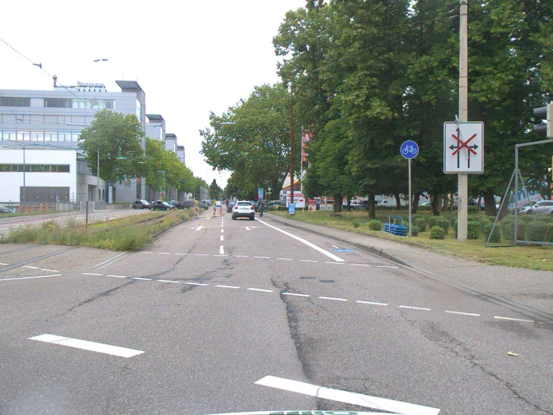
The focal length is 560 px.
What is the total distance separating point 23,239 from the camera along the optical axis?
20256 millimetres

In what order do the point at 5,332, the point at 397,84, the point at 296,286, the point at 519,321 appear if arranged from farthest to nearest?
1. the point at 397,84
2. the point at 296,286
3. the point at 519,321
4. the point at 5,332

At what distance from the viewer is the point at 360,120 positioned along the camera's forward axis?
38112 mm

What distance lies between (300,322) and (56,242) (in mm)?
13761

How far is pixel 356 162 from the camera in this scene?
37.7 metres

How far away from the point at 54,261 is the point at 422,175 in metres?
30.5

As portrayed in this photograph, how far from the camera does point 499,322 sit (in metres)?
7.09

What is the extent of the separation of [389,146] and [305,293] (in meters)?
31.2

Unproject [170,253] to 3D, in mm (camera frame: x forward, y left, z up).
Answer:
(15476, 2938, -1216)

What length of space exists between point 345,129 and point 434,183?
7.45 metres

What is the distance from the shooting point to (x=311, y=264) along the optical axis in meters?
12.9

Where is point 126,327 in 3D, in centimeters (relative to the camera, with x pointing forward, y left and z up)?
(647, 173, -132)

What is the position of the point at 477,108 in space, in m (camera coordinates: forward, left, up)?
(36.68, -13.26, 6.26)

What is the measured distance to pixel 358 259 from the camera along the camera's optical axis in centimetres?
1415

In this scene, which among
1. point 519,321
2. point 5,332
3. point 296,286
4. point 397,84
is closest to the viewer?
point 5,332

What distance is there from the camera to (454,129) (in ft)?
59.5

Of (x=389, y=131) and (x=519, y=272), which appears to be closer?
(x=519, y=272)

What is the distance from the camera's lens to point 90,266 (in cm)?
1253

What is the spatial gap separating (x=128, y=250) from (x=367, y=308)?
10625mm

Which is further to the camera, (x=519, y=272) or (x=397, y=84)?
(x=397, y=84)

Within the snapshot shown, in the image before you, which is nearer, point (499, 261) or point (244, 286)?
point (244, 286)

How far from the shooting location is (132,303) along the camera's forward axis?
801 centimetres

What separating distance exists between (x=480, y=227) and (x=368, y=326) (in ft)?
54.8
